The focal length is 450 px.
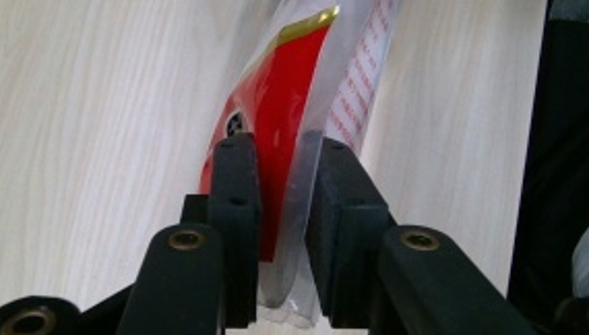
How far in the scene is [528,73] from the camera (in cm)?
35.0

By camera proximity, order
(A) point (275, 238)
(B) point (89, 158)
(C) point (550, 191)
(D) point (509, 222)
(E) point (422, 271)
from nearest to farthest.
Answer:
(E) point (422, 271), (A) point (275, 238), (D) point (509, 222), (B) point (89, 158), (C) point (550, 191)

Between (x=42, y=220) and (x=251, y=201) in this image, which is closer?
(x=251, y=201)

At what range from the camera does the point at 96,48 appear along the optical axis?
0.372 metres

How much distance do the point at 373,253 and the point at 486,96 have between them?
0.300 m

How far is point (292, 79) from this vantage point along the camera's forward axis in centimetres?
10.5

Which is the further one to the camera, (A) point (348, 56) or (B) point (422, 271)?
(A) point (348, 56)

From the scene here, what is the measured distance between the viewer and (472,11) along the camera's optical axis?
14.29 inches

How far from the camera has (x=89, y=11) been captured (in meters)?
0.380

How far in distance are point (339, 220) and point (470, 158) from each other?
28.1 centimetres

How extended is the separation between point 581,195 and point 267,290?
382 mm

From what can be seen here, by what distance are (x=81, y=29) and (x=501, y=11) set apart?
344 millimetres

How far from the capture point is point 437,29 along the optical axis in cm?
36.1

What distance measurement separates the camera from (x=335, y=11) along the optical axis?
102mm

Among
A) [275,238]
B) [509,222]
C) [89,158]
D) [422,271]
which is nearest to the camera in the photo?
[422,271]

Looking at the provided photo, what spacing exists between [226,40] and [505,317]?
34.2 cm

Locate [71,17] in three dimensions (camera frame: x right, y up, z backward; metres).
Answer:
(-0.198, 0.133, -0.380)

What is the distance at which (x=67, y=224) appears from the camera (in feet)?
1.113

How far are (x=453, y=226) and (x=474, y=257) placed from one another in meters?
0.025

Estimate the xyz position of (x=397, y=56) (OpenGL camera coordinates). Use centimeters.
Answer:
(7.9, 8.5, -35.7)

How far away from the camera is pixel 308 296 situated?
0.104 metres

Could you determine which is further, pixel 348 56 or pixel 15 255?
pixel 15 255

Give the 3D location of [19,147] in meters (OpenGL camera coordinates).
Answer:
(-0.231, 0.017, -0.355)
